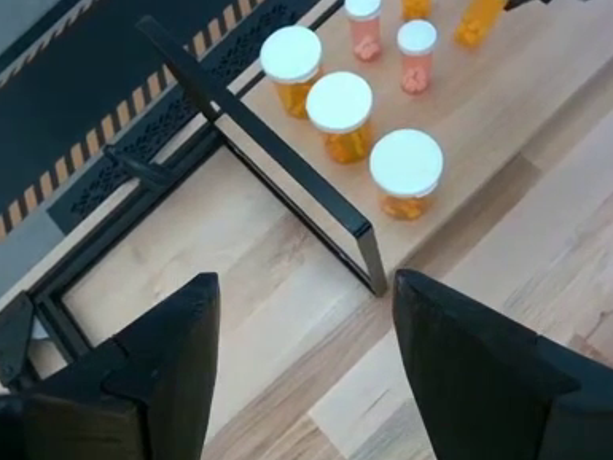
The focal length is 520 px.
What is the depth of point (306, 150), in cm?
42.1
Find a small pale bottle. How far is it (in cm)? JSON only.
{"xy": [339, 102], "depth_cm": 35.3}
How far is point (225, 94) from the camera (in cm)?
29.4
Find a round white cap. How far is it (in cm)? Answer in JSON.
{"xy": [406, 158], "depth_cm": 32.8}
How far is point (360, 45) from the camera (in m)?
0.419
